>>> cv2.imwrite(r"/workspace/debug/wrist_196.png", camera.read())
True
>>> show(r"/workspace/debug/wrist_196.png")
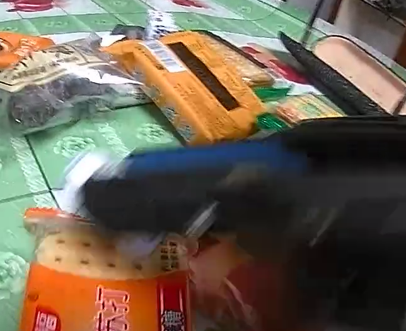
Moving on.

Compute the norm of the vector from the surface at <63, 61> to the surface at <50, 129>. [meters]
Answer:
0.041 m.
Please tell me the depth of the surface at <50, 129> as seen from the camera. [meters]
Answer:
0.210 m.
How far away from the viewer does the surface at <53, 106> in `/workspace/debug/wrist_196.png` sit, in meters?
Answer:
0.192 m.
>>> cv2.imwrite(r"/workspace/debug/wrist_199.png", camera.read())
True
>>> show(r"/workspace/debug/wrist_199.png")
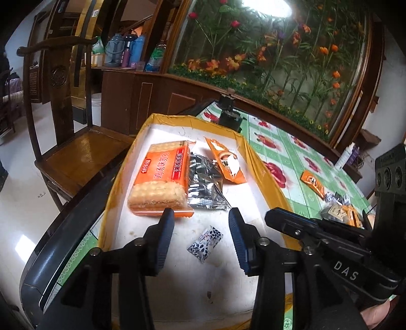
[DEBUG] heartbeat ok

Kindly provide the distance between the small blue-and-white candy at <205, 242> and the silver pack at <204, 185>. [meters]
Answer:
0.065 m.
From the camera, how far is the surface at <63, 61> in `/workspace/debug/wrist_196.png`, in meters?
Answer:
0.196 m.
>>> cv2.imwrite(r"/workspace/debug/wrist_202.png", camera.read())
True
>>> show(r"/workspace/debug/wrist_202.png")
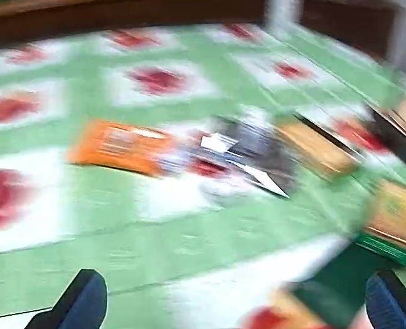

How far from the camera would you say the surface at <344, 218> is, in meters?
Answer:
0.299 m.
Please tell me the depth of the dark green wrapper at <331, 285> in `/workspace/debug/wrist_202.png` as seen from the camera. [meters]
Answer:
0.235 m.
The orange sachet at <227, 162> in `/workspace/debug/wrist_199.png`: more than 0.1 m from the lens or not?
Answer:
Yes.
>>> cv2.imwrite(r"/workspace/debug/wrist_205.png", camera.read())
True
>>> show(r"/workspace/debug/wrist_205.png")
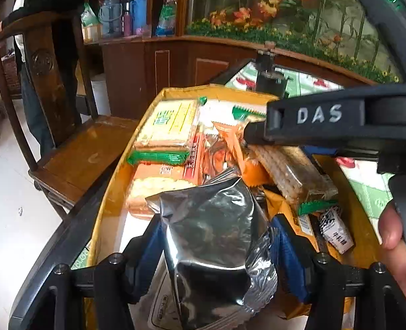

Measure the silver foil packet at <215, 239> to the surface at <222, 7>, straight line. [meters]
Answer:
1.451 m.
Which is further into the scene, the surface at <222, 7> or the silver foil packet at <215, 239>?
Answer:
The surface at <222, 7>.
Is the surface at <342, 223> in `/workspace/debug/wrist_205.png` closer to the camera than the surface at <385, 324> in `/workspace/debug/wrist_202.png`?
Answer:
No.
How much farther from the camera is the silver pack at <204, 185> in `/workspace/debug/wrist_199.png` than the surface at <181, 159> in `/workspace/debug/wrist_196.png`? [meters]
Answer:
0.058 m.
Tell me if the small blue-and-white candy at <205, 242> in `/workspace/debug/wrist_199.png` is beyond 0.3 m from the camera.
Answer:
No.
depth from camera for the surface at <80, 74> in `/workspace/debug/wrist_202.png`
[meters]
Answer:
0.526 m.
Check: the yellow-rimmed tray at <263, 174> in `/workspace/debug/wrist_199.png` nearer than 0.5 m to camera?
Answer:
Yes.
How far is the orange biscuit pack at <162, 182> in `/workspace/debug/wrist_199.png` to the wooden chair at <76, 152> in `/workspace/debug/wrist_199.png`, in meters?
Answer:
0.654 m.
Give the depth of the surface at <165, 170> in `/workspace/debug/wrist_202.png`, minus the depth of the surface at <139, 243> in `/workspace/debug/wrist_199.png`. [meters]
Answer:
0.257 m.
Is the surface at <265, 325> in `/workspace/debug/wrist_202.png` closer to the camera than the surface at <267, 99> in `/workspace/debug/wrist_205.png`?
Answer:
Yes.
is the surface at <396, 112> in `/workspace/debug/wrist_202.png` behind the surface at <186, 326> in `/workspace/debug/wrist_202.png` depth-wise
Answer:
Yes.
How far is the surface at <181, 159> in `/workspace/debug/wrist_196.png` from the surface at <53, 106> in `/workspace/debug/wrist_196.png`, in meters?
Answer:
0.104 m.
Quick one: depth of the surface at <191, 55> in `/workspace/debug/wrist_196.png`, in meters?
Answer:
0.250 m.
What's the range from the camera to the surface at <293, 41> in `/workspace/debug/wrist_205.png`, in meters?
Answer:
1.061 m.
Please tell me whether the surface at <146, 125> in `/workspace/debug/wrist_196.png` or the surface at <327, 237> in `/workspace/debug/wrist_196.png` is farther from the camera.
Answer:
The surface at <146, 125> in `/workspace/debug/wrist_196.png`.
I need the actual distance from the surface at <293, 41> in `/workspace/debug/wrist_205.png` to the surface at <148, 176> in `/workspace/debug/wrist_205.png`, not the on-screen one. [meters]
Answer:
1.369 m.
